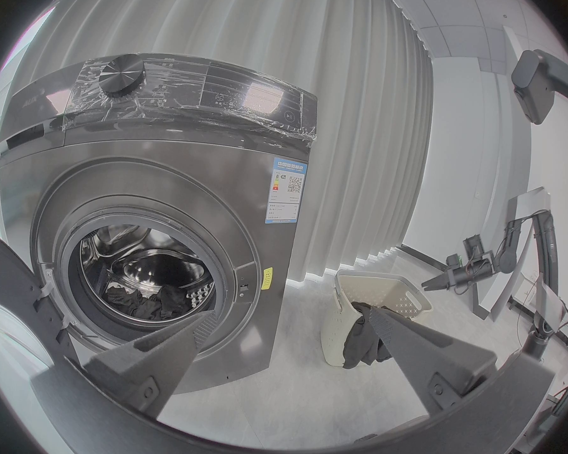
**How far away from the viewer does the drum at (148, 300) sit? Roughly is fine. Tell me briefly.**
The range from the camera to the drum at (148, 300) is 38 cm.

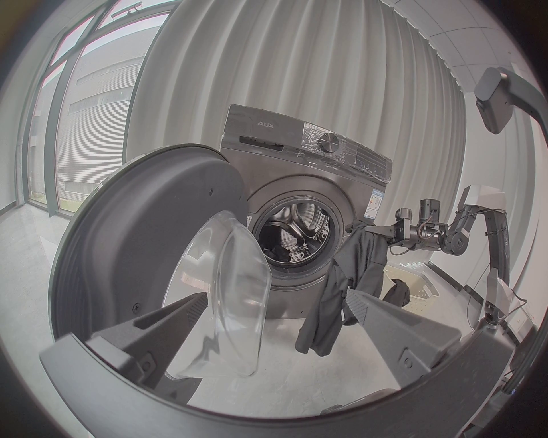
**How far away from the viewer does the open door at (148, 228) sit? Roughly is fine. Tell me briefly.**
The range from the camera to the open door at (148, 228) is 8 cm.

